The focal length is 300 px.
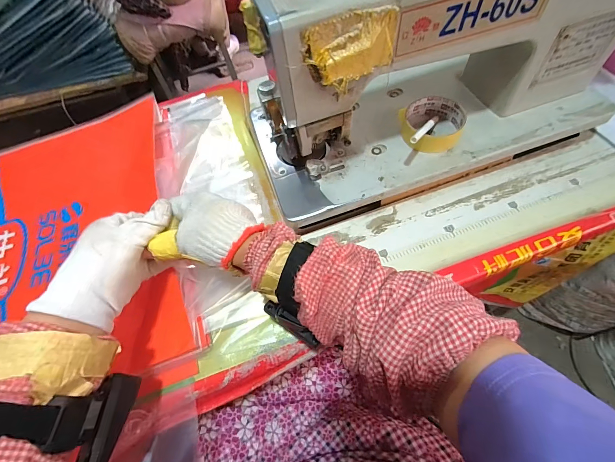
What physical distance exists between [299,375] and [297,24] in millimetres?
476

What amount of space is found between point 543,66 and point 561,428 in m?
0.421

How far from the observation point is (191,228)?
0.928 feet

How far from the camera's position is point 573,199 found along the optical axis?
420 mm

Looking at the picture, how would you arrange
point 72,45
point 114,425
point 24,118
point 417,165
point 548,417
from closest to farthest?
1. point 548,417
2. point 114,425
3. point 417,165
4. point 72,45
5. point 24,118

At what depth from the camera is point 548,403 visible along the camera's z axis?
0.160 metres

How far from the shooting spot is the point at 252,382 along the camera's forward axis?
1.131ft

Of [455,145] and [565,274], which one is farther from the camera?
[565,274]

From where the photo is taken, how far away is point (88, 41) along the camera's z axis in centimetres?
126.0

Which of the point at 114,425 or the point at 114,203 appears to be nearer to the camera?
the point at 114,425

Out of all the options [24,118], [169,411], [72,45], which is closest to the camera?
[169,411]

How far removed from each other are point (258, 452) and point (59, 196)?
0.466 m

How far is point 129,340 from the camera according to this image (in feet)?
1.104

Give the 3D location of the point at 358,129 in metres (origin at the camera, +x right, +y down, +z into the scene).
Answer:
(0.078, -0.155, 0.454)

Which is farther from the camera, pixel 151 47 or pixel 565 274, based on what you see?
pixel 151 47

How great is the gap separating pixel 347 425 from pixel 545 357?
1.056 meters

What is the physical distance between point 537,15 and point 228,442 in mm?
618

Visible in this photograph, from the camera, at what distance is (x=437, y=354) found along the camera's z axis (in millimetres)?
199

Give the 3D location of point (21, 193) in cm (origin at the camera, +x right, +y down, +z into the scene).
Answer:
(-44.4, -5.7, 46.2)

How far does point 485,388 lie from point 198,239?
25.0 centimetres

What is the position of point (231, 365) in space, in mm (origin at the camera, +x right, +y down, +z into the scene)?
(-86, 153, 336)

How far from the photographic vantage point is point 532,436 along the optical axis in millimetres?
154

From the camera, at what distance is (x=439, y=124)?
1.457 ft
